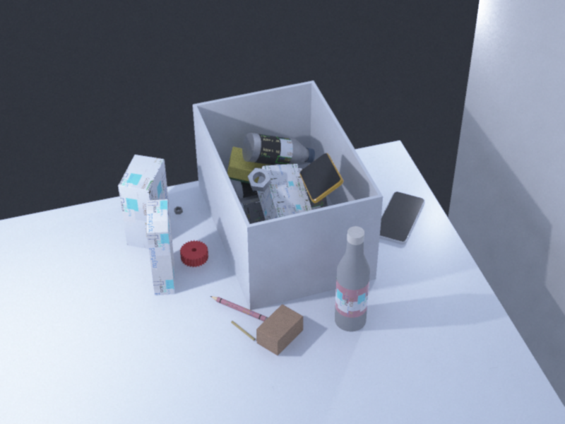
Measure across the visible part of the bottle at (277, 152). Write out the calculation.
Real size ≈ 5.8 cm
Edges: (276, 165), (280, 137)
Size in pixels = √((280 - 276)² + (165 - 137)²) = 28 px
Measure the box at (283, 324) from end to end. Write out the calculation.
Real size ≈ 9.0 cm
Edges: (262, 346), (296, 312)
Size in pixels = √((296 - 262)² + (346 - 312)²) = 48 px
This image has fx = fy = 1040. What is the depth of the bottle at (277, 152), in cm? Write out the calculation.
Distance = focal length · real size / size in pixels = 1040 · 5.8 / 28 = 215.4 cm
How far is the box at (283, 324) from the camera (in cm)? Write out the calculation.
Distance = focal length · real size / size in pixels = 1040 · 9.0 / 48 = 195.0 cm
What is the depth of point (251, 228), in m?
1.845
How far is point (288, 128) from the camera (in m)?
2.219
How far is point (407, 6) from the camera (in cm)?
441.1
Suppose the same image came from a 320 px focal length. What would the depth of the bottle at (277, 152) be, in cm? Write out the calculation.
Distance = focal length · real size / size in pixels = 320 · 5.8 / 28 = 66.3 cm
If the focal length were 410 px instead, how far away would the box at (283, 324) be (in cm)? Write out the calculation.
Distance = focal length · real size / size in pixels = 410 · 9.0 / 48 = 76.9 cm
